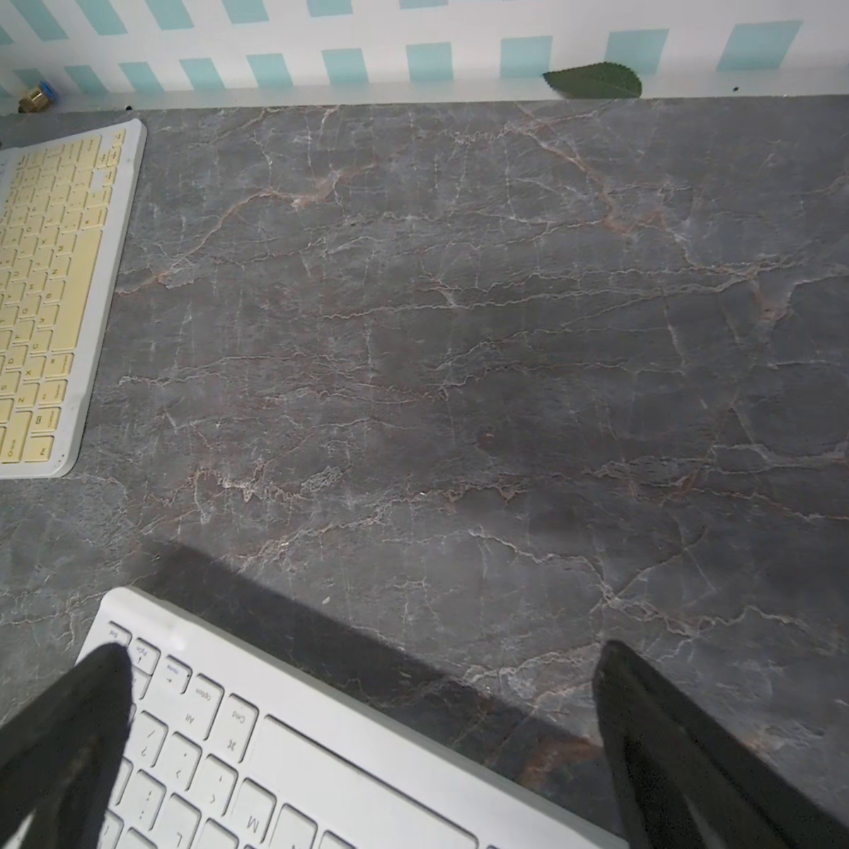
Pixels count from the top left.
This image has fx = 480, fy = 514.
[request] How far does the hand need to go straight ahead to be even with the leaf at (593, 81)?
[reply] approximately 11 in
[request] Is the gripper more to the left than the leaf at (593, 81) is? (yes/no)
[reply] yes
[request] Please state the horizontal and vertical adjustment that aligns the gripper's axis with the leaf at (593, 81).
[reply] right 5 in, up 5 in
